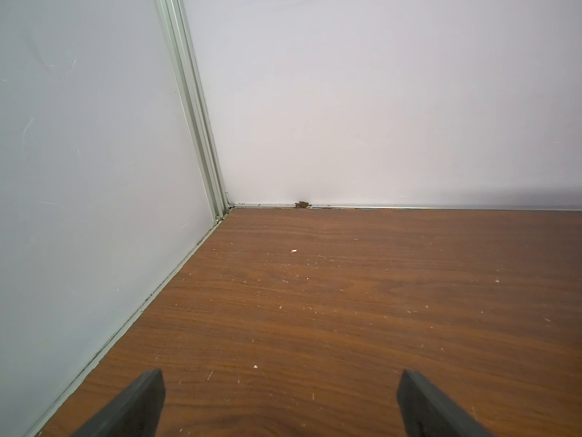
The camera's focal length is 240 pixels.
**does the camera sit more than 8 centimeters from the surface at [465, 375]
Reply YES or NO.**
YES

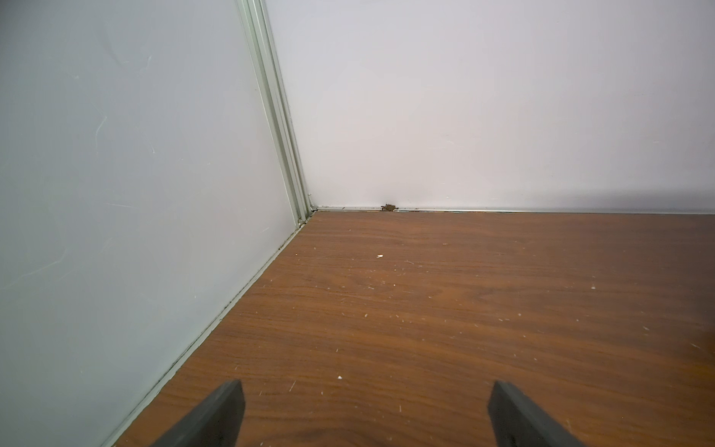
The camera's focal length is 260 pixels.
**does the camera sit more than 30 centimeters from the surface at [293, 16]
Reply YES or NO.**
YES

